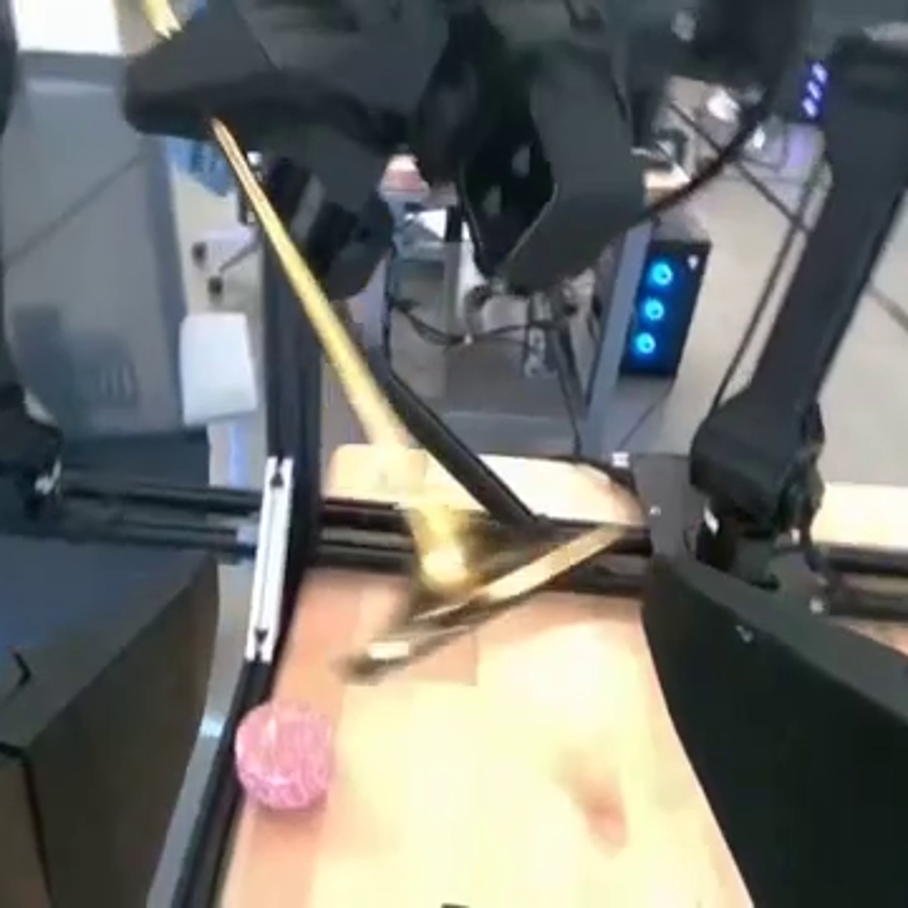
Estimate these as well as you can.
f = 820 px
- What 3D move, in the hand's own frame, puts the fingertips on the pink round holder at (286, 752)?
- left by 6.0 cm, down by 29.3 cm, forward by 30.6 cm
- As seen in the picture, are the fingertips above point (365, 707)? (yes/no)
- yes
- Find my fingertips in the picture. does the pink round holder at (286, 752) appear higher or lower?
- lower
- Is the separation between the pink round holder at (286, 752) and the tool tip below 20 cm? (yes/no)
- no
